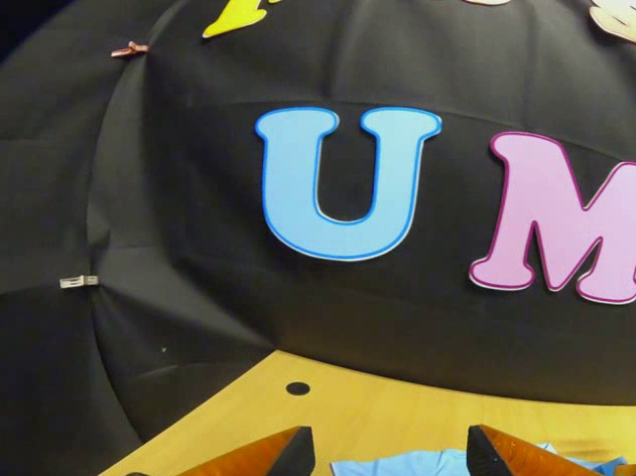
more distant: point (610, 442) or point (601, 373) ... point (601, 373)
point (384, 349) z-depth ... 24 inches
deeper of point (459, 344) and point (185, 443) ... point (459, 344)
